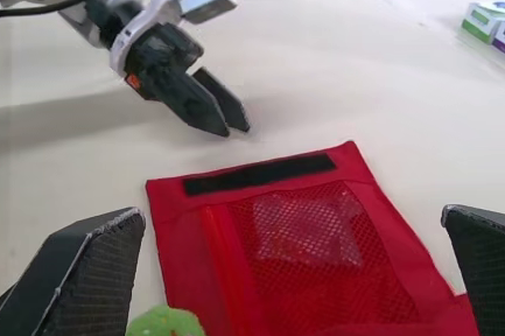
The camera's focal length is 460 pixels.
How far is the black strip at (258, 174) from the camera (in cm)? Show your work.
Actual size: about 12.5 cm
Opposite edges: (185, 188), (332, 161)
Size in pixels = sqrt((332 - 185)^2 + (188 - 161)^2) = 149 px
Distance = focal length * actual size / size in pixels = 460 * 12.5 / 149 = 38.6 cm
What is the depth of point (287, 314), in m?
0.27
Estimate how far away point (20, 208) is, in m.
0.34
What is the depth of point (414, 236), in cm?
32.7
